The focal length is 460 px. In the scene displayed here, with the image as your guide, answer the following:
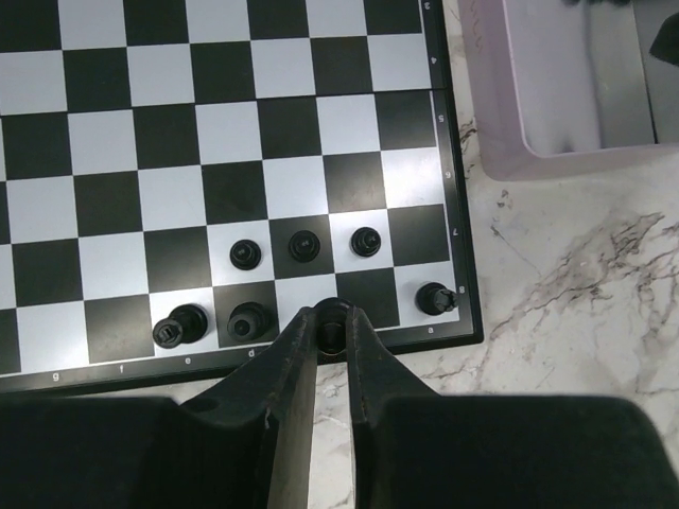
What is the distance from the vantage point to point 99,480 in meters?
0.03

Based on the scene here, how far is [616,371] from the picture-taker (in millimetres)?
270

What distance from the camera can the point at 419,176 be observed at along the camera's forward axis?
250mm

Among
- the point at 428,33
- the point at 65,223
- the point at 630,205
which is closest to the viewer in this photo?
the point at 65,223

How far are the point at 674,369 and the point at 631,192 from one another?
0.11 metres

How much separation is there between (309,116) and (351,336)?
0.16 metres

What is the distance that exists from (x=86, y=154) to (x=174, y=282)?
79 mm

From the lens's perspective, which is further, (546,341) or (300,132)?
(546,341)

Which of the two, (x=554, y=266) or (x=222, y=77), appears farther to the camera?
(x=554, y=266)

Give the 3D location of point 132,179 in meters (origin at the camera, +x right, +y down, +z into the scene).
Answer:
(-0.105, -0.038, 0.236)

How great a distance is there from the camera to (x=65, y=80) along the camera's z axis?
237mm

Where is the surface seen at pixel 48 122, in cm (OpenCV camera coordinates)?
(-14.6, -6.6, 23.5)

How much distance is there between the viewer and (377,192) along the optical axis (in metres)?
0.25

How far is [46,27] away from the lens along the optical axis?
238 mm

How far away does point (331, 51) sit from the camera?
0.819ft

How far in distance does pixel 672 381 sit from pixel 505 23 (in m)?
0.23

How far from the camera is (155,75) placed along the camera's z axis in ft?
0.79

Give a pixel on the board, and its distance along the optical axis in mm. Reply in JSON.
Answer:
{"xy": [111, 159], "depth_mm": 236}
